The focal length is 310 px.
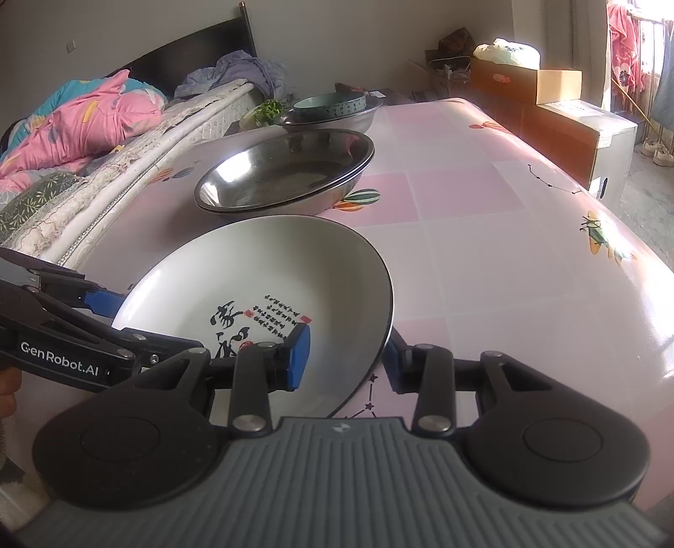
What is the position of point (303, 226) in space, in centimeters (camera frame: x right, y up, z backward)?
(-2.5, 2.0, -20.5)

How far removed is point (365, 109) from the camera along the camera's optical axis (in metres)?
0.40

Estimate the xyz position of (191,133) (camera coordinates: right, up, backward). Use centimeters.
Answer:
(-47.5, 38.9, -86.3)

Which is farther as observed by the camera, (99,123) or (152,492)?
(99,123)

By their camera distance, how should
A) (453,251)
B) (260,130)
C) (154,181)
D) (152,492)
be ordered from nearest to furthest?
(152,492)
(453,251)
(154,181)
(260,130)

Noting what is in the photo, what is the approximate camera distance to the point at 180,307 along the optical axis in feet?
0.62

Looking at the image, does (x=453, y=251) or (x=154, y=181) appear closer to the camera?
(x=453, y=251)

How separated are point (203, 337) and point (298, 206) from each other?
132mm

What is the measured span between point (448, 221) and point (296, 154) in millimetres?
215

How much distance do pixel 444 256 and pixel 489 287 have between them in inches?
1.71

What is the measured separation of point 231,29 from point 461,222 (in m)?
1.98

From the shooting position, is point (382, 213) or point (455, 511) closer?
point (455, 511)

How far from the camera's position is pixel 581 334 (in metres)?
0.15

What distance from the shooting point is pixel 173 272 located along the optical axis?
200mm

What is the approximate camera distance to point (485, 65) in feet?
2.83

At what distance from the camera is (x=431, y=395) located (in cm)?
6.7

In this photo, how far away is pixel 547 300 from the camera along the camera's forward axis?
17.2cm

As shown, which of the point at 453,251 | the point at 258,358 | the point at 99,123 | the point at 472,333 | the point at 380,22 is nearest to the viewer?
the point at 258,358

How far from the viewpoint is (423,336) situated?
17.4 cm

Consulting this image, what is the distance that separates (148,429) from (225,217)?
239 millimetres

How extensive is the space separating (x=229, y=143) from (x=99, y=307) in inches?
18.44

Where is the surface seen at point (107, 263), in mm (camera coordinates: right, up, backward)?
(-282, -8, -304)

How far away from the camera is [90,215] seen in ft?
1.49
